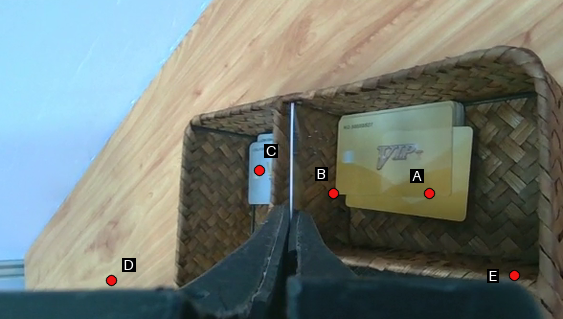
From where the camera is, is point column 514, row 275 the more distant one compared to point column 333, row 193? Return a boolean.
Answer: false
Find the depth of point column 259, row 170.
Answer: 14.2in
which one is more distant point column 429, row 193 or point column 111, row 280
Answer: point column 111, row 280
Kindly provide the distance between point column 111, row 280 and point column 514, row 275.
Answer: 21.9in
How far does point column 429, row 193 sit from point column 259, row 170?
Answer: 6.4in
